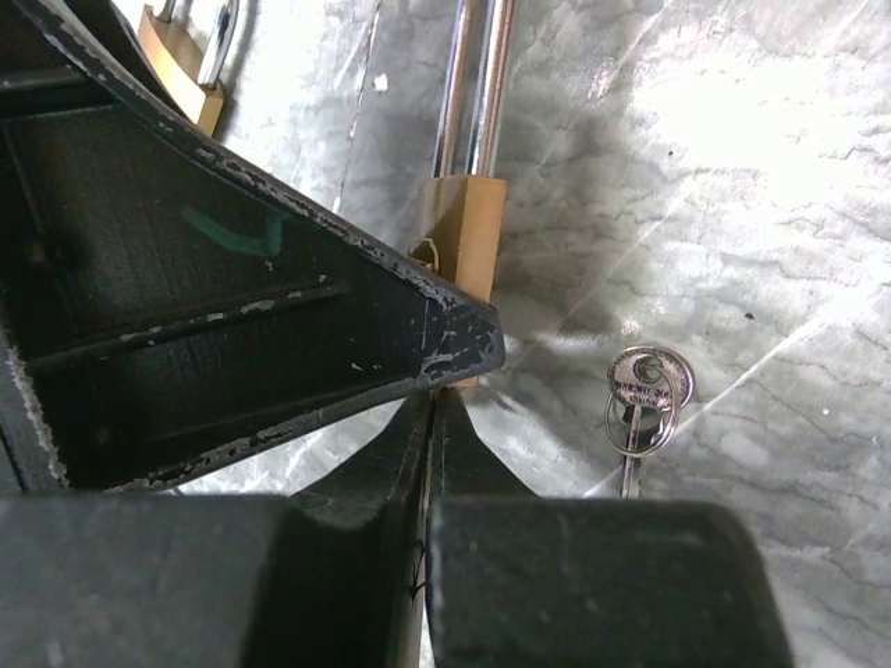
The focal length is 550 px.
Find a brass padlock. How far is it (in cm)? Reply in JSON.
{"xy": [187, 70], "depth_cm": 22.8}
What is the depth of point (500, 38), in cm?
13.0
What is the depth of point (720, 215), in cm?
12.2
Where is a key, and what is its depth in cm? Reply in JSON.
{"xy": [650, 379], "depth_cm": 13.7}
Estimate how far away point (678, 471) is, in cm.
13.7
